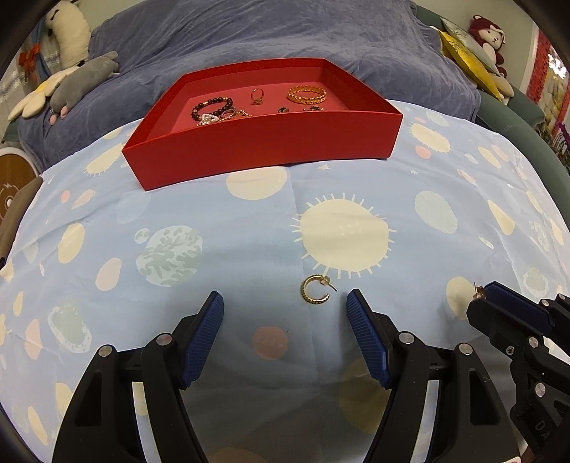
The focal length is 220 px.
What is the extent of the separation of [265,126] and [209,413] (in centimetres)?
18.7

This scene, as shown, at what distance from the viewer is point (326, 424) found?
0.083 metres

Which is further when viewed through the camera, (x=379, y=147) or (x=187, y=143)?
(x=379, y=147)

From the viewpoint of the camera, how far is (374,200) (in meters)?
0.162

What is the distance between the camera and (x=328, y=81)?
282 mm

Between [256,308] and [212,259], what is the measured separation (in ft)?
0.139

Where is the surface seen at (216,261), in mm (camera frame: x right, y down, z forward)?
(-44, 14, 133)

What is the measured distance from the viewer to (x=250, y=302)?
12.1 centimetres

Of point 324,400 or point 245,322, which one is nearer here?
point 324,400

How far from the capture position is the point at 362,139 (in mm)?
168

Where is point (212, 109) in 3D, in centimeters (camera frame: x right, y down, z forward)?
(-10.4, -18.3, 25.9)

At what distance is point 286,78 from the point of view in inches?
11.77

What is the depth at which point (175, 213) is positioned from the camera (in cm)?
15.4

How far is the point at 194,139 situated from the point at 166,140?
0.022 m

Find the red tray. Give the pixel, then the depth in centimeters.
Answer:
[263, 142], 15.9 centimeters

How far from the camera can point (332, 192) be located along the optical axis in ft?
0.540

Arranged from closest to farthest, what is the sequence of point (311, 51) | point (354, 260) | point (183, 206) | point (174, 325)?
point (174, 325)
point (354, 260)
point (183, 206)
point (311, 51)

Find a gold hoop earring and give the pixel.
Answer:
[315,289]

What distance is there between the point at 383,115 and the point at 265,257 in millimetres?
145
